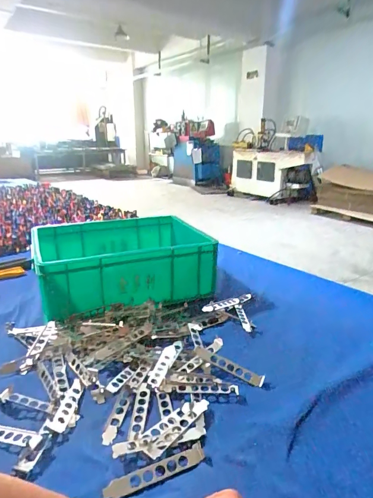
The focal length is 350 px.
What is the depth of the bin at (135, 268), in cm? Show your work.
Opposite edges: (34, 273), (217, 250)
True size ≈ 47.4 cm
Size in pixels = √((217 - 34)² + (273 - 250)²) = 184 px
Distance = focal length × true size / size in pixels = 350 × 47.4 / 184 = 90.2 cm
